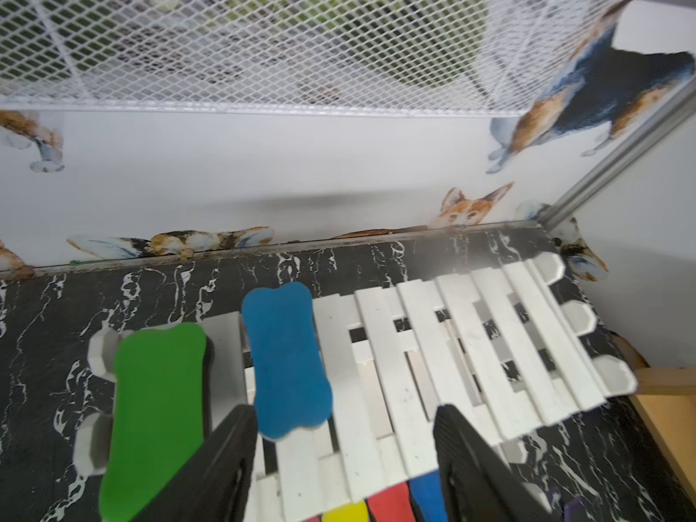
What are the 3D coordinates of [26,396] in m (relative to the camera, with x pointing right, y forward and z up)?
(-0.393, 0.359, -0.155)

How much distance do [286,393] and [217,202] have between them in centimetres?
35.7

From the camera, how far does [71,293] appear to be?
42.2cm

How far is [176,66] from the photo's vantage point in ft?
0.496

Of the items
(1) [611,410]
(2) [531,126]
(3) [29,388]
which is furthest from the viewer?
(1) [611,410]

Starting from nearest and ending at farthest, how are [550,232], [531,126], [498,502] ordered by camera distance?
[498,502] < [531,126] < [550,232]

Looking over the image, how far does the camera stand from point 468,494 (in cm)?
7.1

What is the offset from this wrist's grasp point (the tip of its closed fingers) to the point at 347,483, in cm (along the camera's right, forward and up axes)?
(0.0, 4.6, -5.1)

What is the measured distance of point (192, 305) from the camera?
0.445 m

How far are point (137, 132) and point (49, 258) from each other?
11.23 inches

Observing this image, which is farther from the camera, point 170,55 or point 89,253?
point 89,253

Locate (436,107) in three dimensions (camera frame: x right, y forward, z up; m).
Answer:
(0.066, 0.216, 0.108)

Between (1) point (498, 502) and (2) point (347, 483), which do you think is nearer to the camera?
(1) point (498, 502)

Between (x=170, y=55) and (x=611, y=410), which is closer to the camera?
(x=170, y=55)

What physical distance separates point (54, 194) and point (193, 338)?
1.202ft

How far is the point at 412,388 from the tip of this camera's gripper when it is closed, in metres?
0.083

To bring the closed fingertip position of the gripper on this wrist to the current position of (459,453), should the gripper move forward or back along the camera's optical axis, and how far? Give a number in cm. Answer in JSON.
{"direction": "back", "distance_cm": 2.3}

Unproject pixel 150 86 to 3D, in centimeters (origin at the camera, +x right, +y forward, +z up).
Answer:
(-10.6, 15.5, 8.8)

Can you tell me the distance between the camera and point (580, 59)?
0.367 metres

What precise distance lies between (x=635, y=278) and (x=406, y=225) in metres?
0.449

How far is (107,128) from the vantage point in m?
0.301

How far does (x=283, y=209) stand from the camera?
46.8 cm

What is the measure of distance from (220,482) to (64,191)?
0.437 meters

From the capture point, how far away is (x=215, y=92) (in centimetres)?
16.7

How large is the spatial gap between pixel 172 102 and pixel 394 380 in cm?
19.6

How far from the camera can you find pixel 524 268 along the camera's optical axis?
0.227 meters

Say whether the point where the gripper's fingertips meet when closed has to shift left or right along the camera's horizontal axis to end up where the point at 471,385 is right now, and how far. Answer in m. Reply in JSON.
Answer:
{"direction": "right", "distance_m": 0.075}
